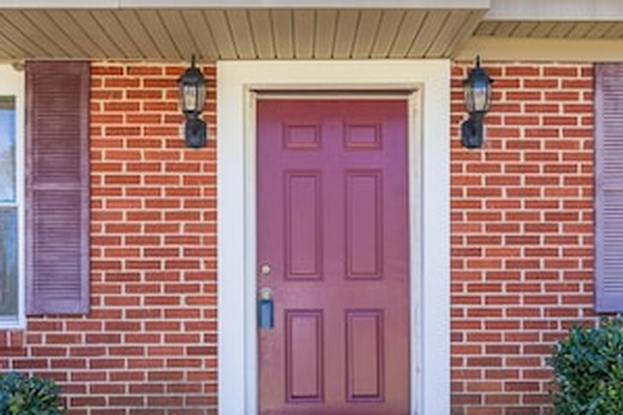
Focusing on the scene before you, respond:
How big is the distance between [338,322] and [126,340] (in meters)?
1.18

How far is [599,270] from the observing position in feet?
12.3

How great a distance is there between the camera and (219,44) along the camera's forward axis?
3.66 meters

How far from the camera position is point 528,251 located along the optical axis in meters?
3.80

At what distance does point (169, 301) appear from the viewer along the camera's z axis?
3754 mm

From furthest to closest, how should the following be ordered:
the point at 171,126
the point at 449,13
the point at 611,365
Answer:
the point at 171,126 → the point at 449,13 → the point at 611,365

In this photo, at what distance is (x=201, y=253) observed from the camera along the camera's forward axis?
12.4 ft

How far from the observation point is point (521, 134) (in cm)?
386

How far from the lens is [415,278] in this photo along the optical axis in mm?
3859

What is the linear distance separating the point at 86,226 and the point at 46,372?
0.81 meters

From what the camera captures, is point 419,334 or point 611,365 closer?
point 611,365

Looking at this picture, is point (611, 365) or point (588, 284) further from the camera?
point (588, 284)

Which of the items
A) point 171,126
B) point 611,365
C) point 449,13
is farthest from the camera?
point 171,126

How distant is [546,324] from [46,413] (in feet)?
8.45

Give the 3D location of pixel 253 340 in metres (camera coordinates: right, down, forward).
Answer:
(-0.33, 0.75, 3.84)

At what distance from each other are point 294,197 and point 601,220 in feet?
5.54

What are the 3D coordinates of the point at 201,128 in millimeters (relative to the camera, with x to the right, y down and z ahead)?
(-586, -410, 3778)

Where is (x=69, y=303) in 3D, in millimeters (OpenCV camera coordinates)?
(-1295, 520, 3711)

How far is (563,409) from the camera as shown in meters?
3.18

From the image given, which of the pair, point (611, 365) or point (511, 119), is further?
point (511, 119)

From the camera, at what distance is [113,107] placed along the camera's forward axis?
385 centimetres

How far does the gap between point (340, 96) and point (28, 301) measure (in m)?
2.04

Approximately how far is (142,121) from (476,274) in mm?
1993
